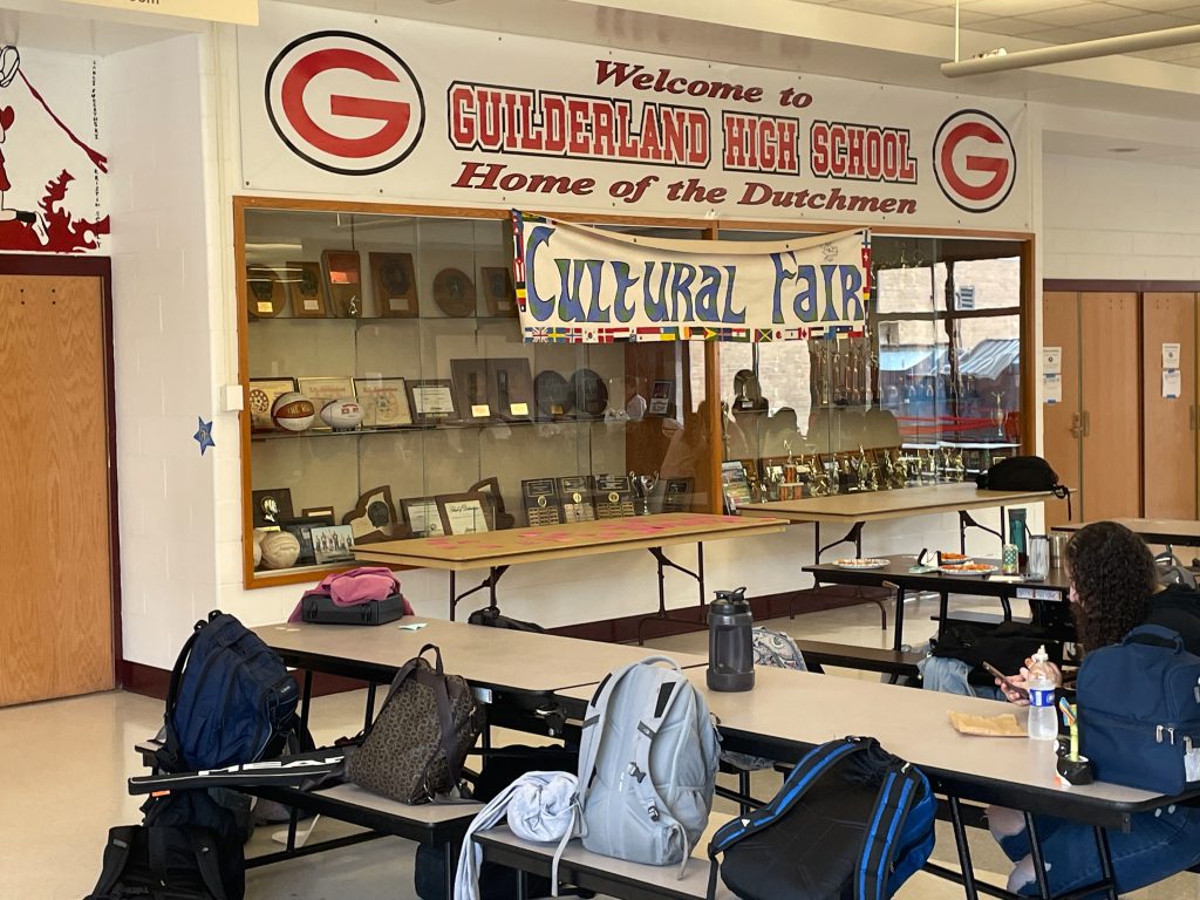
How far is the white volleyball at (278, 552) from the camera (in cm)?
711.3
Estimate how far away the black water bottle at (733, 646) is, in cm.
383.6
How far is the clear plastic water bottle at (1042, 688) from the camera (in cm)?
331.2
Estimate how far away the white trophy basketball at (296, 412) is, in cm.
719.1
